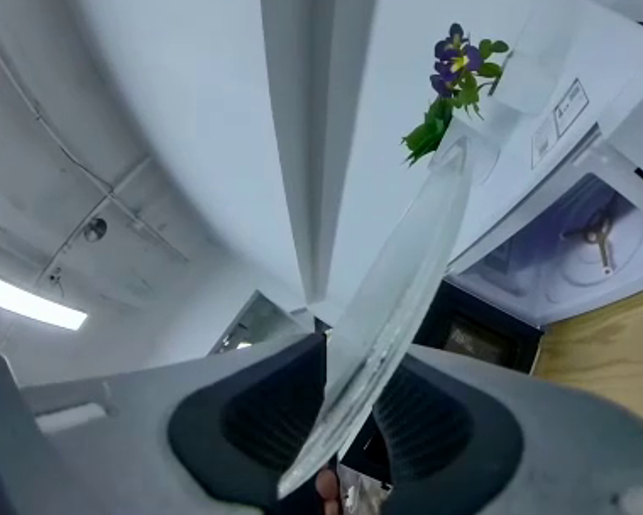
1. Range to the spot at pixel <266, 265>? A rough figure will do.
241 cm
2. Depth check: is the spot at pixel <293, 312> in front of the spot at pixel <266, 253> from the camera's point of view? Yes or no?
no
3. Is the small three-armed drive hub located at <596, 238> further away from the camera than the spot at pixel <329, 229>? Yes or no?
no
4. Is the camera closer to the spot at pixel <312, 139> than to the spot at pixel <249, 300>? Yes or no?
yes
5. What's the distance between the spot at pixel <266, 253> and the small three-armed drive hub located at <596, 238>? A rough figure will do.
192 cm
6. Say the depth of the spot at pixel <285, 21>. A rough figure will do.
40 cm
